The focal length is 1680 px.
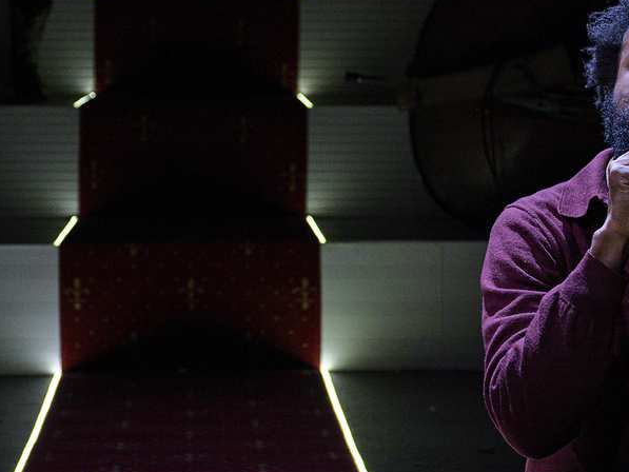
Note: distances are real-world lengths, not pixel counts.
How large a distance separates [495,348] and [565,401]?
5.7 inches

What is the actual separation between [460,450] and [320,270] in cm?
89

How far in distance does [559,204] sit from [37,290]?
2.24 meters

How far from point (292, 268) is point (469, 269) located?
45cm

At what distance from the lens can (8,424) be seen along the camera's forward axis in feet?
12.0

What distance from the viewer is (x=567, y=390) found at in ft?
6.44

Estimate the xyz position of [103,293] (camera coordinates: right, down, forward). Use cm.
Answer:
(-53, 14, 419)

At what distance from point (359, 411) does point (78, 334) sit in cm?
81

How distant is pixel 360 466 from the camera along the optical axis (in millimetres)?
3334

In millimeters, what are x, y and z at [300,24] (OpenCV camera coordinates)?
(-42, -642, 5118)

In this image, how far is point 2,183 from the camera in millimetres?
4658

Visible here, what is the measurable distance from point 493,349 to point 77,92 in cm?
319

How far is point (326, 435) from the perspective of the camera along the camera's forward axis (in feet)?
11.7

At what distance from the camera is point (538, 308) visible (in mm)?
1995

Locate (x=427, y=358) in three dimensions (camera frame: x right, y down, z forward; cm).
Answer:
(28, 31, 426)

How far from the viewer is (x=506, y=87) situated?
4215mm

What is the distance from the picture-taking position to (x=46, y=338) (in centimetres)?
418

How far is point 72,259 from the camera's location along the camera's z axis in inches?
164
